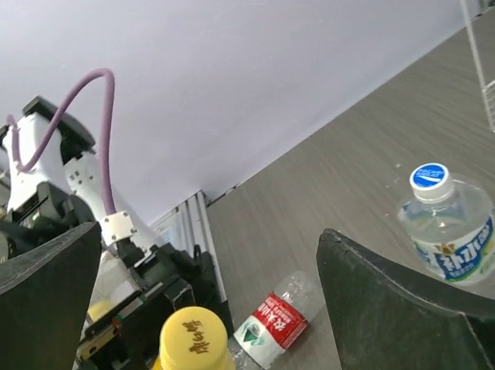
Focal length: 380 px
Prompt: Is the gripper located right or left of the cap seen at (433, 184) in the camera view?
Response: Left

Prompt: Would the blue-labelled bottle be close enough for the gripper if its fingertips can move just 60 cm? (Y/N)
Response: Y

